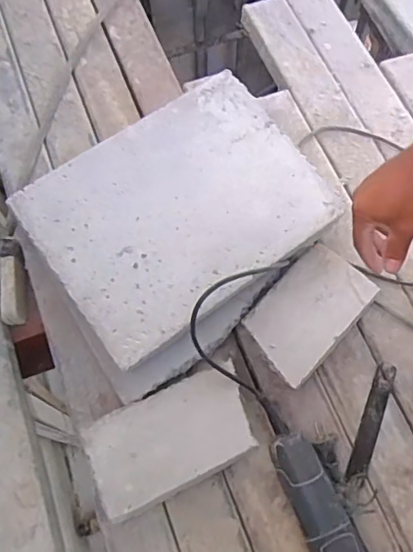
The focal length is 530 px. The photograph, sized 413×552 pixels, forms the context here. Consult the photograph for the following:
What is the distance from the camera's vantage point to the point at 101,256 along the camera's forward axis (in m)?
0.64

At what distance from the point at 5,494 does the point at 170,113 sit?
1.707 feet

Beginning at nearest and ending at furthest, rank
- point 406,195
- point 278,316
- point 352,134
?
point 406,195 < point 278,316 < point 352,134

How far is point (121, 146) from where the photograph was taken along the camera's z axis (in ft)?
2.25

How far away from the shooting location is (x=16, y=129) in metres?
0.84

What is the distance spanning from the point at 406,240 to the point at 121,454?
39.6cm

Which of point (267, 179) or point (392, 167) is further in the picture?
point (267, 179)

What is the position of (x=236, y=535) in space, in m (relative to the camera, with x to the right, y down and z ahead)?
(0.035, 0.301, 0.625)

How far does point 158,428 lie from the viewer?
2.029ft

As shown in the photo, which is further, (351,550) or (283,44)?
(283,44)

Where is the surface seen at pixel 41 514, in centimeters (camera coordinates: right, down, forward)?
(-19.5, 28.1, 63.6)

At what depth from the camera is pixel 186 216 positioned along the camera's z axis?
661 mm

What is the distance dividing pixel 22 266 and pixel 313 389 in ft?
1.44

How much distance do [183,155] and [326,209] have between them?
19.8 cm

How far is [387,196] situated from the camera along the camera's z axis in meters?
0.52

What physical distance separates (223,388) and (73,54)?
2.055 feet

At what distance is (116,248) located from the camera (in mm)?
646

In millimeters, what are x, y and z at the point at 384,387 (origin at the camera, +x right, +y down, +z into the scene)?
(231, 144, 691)

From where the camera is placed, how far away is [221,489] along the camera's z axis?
0.64m

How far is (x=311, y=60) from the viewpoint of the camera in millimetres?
890

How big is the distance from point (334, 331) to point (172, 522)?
0.30 metres

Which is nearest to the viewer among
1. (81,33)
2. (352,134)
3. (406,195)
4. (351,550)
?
(406,195)

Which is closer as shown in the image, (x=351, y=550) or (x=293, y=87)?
(x=351, y=550)
